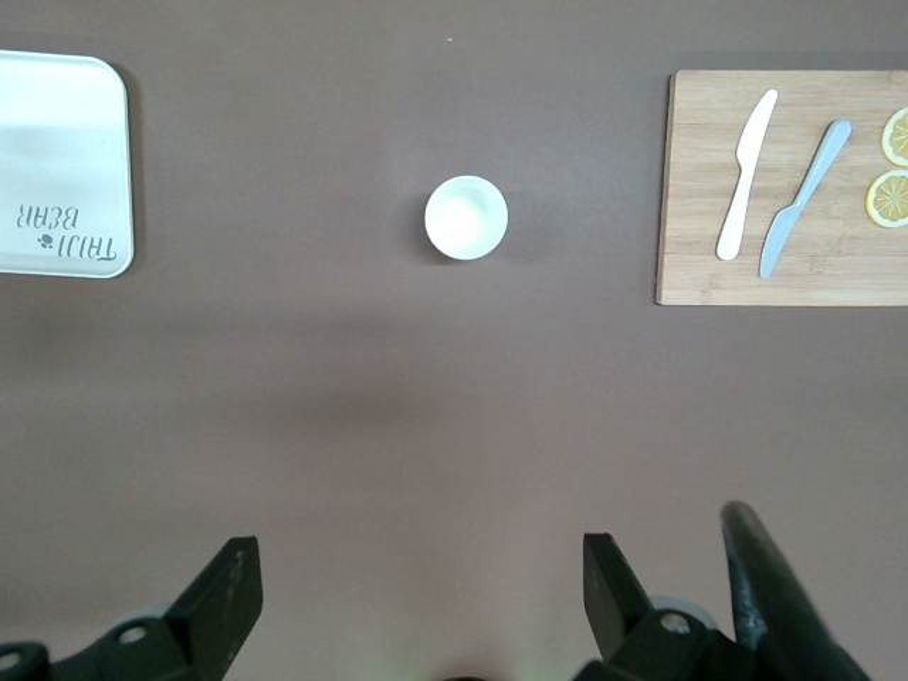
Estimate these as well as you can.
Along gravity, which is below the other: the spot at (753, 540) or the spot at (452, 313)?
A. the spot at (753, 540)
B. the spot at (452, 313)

B. the spot at (452, 313)

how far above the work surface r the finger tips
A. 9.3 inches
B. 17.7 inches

B. 17.7 inches

